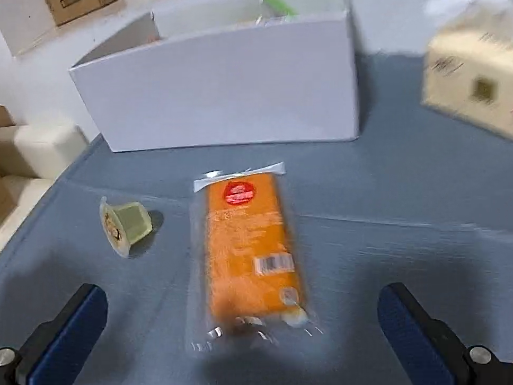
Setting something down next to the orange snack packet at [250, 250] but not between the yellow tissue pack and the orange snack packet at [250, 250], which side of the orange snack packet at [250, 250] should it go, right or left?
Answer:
Left.
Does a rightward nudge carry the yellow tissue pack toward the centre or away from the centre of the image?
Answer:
Away from the centre.
